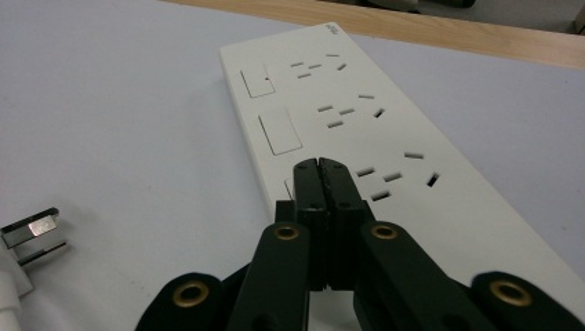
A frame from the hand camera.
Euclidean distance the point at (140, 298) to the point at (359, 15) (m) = 0.310
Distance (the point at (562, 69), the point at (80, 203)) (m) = 0.304
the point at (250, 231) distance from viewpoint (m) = 0.139
